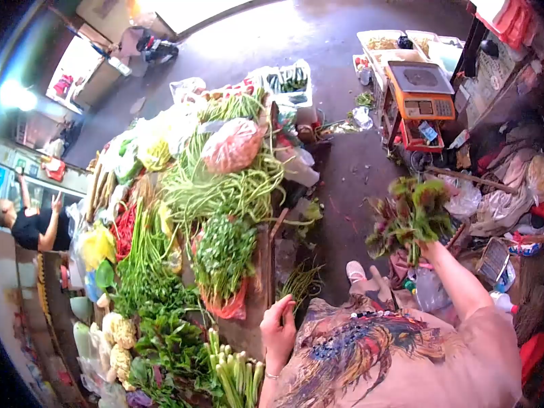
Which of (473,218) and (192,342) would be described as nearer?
(192,342)

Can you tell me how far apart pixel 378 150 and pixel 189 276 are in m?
1.312

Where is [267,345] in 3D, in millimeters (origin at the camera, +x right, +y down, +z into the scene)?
(-16, 291, 361)

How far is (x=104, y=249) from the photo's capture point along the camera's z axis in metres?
0.826

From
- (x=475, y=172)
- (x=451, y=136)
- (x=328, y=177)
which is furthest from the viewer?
(x=328, y=177)

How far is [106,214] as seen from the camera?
0.995 m

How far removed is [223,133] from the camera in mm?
728

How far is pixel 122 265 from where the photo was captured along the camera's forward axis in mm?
825

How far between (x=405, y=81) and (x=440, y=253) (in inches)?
31.59

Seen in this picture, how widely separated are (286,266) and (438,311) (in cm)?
95.8

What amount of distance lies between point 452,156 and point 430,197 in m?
0.846

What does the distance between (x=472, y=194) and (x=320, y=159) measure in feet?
3.245

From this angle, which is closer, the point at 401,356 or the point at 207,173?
the point at 401,356

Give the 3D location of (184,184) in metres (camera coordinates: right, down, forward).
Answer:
(-0.365, -0.082, 0.818)

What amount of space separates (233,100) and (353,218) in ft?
3.161

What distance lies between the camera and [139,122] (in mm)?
1135

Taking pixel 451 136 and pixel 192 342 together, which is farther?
pixel 451 136

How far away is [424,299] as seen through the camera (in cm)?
78.4

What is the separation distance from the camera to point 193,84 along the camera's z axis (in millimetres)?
2016

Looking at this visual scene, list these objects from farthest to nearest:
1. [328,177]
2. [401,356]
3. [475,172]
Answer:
[328,177] > [475,172] > [401,356]

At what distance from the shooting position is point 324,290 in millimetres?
1226

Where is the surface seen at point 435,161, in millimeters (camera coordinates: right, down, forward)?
(1005, -271, 982)

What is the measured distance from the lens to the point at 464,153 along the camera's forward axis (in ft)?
2.523
